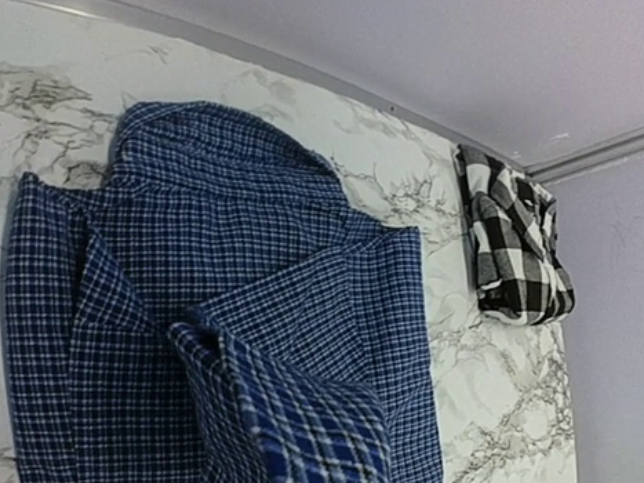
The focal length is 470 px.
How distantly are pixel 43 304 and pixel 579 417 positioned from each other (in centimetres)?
77.4

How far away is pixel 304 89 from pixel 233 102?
0.080 metres

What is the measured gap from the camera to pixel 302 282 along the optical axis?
1.019 feet

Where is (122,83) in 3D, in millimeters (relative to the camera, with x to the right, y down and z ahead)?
(-132, -104, 276)

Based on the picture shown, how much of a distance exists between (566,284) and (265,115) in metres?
0.493

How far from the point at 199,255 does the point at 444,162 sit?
34.8 centimetres

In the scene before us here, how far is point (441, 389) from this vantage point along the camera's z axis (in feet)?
1.355

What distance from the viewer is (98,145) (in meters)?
0.257

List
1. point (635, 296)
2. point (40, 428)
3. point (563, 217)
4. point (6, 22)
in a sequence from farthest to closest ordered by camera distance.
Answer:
point (563, 217)
point (635, 296)
point (6, 22)
point (40, 428)

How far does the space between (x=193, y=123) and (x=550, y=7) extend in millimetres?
323

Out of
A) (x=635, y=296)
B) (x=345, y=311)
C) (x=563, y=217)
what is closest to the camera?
(x=345, y=311)

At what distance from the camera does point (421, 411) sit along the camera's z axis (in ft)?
1.126

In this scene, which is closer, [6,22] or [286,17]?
[6,22]

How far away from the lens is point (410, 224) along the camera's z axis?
1.456ft

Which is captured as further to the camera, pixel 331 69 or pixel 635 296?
pixel 635 296

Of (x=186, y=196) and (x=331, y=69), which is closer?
(x=186, y=196)

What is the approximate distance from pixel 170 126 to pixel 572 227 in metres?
0.679

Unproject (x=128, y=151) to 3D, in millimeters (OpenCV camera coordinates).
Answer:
(-111, -52, 250)

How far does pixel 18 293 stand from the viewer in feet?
0.605

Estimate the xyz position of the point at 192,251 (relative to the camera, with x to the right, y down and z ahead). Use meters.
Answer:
(-0.077, 0.006, 0.268)

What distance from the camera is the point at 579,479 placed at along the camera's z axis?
63.2 cm

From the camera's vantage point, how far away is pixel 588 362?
66.1 cm

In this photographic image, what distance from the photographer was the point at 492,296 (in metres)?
0.482
